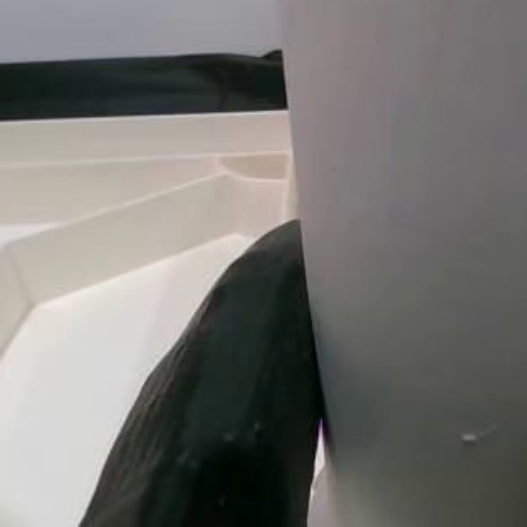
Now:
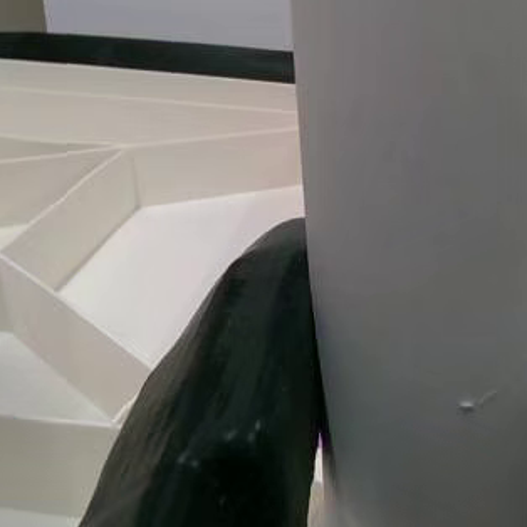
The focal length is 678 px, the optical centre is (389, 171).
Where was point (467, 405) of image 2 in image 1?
moved
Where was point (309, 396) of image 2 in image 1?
on the gripper
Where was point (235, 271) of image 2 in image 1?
on the gripper
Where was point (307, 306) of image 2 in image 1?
on the gripper
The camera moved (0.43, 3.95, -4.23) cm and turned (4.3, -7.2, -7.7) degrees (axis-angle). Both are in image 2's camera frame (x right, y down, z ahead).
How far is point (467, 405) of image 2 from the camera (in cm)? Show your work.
In image 1: it moved, so can't triangulate
Estimated depth: about 6.5 cm
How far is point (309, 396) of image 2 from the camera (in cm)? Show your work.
In image 1: it moves with the camera, so can't triangulate
Estimated depth: about 6.9 cm
